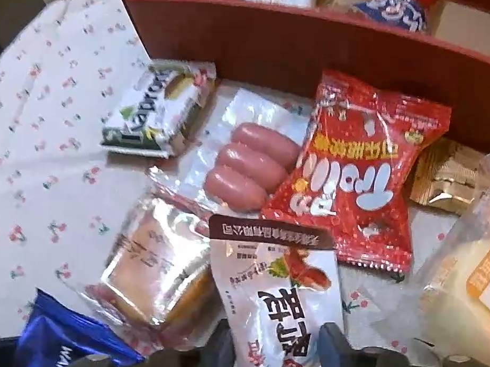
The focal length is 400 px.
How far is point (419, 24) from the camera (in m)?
0.234
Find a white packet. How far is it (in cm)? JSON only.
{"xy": [275, 274], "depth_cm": 15.1}
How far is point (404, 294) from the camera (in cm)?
18.1
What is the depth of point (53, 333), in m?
0.174
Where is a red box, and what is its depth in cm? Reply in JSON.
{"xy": [187, 9], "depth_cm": 21.1}
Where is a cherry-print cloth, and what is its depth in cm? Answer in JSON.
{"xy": [34, 207], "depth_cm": 23.6}
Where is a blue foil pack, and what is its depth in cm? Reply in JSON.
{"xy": [58, 336], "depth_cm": 17.4}
